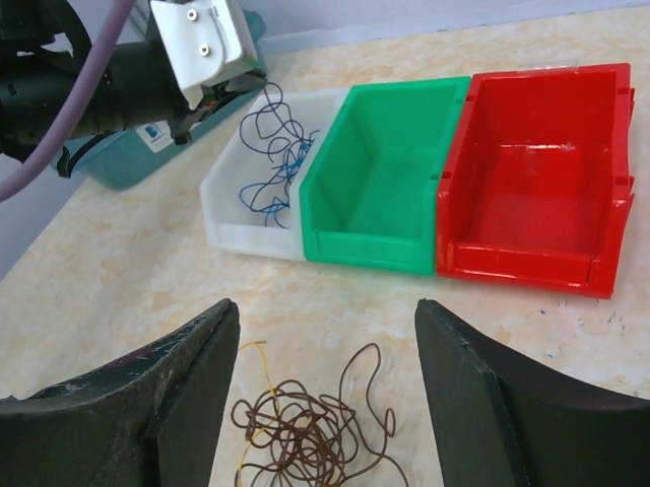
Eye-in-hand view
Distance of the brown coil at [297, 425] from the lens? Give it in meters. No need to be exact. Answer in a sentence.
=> Along the camera's viewing axis, the brown coil at [297, 425] is 0.34 m out.
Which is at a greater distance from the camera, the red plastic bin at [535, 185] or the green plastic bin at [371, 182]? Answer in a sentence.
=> From the camera's viewpoint, the farther of the red plastic bin at [535, 185] and the green plastic bin at [371, 182] is the green plastic bin.
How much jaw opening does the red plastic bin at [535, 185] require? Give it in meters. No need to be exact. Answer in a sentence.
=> The width of the red plastic bin at [535, 185] is 0.12 m.
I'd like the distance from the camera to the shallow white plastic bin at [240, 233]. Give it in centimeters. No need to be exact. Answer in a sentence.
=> The shallow white plastic bin at [240, 233] sits 43 cm from the camera.
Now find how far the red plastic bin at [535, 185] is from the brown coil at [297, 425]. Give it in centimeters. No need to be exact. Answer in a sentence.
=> In the real scene, the brown coil at [297, 425] and the red plastic bin at [535, 185] are separated by 29 cm, point to point.
